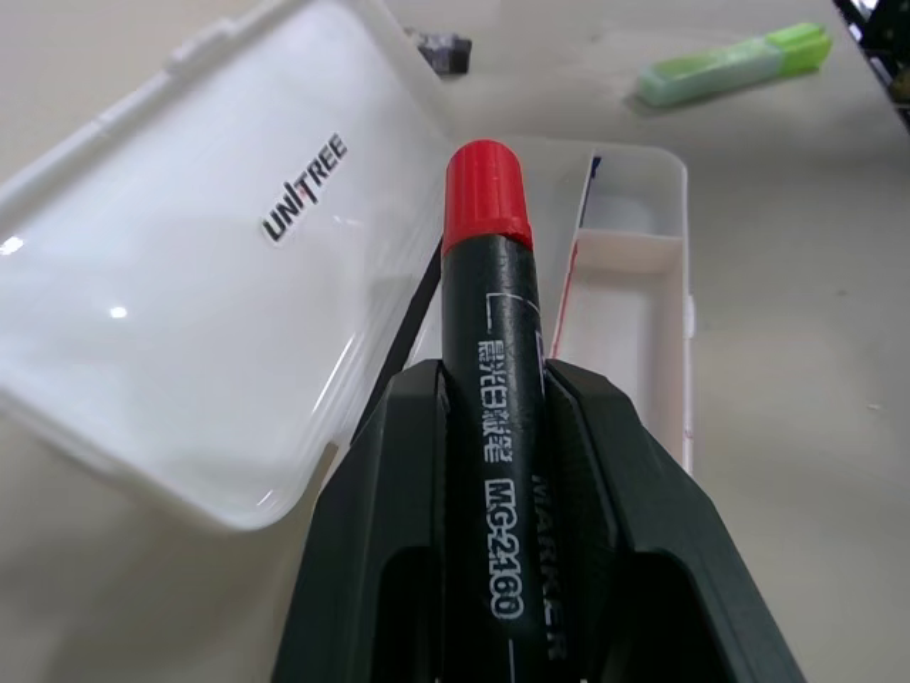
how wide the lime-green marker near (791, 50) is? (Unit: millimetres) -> Roughly 21 millimetres
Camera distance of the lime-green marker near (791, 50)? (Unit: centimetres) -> Roughly 29.2 centimetres
